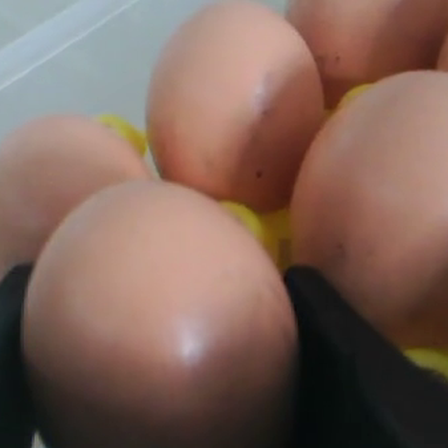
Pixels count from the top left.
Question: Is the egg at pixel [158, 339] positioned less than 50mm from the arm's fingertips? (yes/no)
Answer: yes

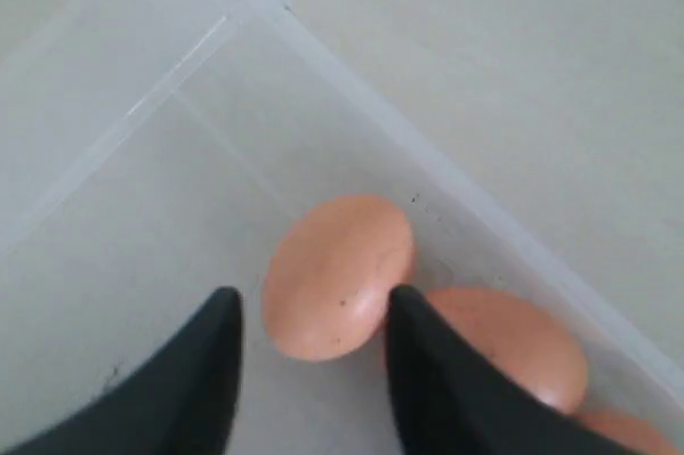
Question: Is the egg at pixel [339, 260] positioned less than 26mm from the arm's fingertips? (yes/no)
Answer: no

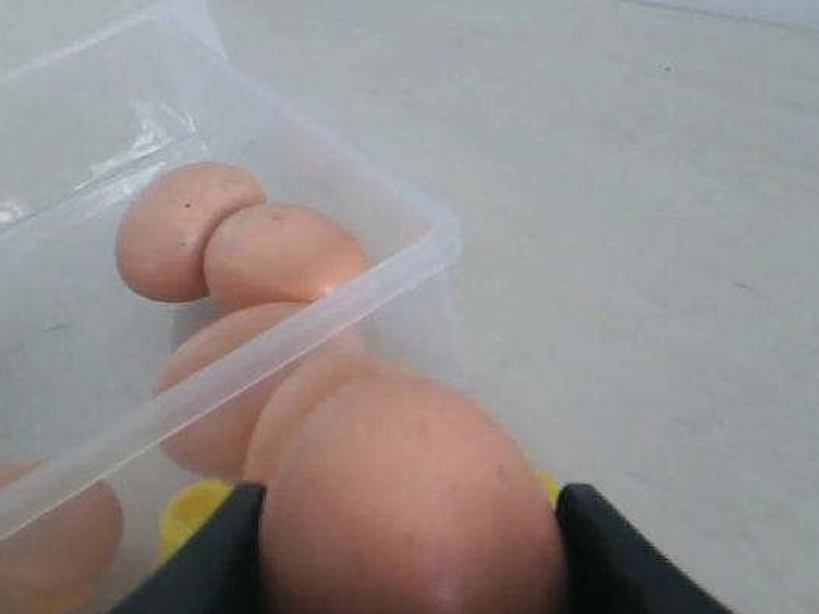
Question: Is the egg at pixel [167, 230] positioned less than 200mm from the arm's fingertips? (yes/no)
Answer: yes

